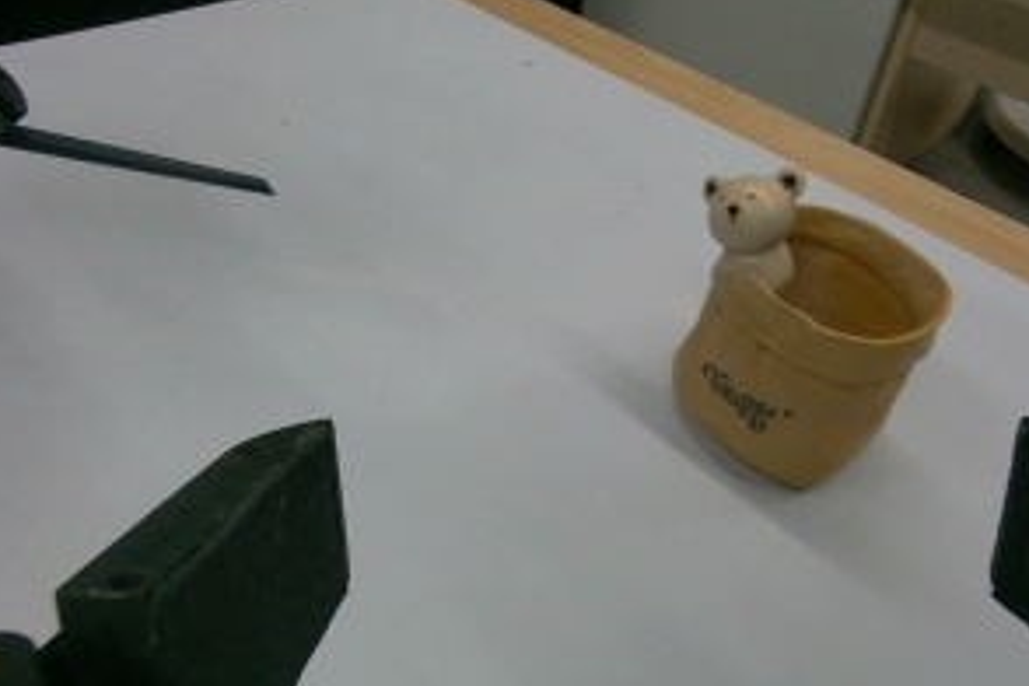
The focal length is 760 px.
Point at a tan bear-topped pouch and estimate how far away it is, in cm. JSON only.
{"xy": [796, 358], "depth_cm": 24.6}
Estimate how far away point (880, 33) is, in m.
1.38
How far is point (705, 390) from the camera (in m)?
0.28
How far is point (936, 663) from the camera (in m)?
0.24
